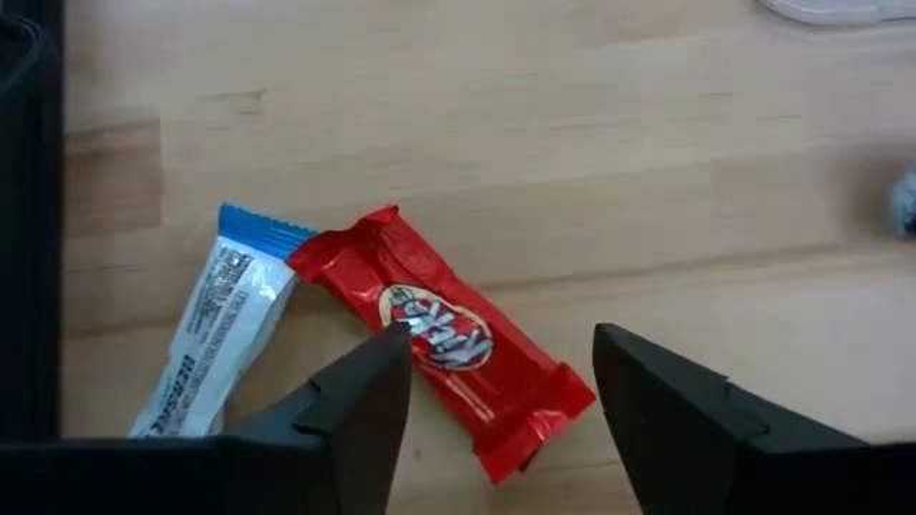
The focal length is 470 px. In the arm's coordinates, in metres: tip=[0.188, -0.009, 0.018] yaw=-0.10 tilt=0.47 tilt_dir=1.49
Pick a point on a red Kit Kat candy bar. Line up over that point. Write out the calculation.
Red Kit Kat candy bar: pixel (513, 394)
Spot straight below the gripper: (499, 338)
Gap right in the picture ≈ 0.004 m
Gap up in the picture ≈ -0.016 m
Picture right, in the arm's axes = (cos(yaw), sin(yaw)) = (cos(-0.10), sin(-0.10)) = (0.995, -0.100)
Picture up, in the arm's axes = (-sin(yaw), cos(yaw)) = (0.100, 0.995)
Move = gap right · picture right + gap up · picture up = 0.004 · (0.995, -0.100) + (-0.016) · (0.100, 0.995) = (0.002, -0.016) m
Goal = tip + move = (0.188, -0.009) + (0.002, -0.016) = (0.190, -0.025) m
Length of the move = √(0.002² + (-0.016)²) = 0.016 m
Lined up before moving (within 0.02 m)? 0.016 < 0.02, so yes
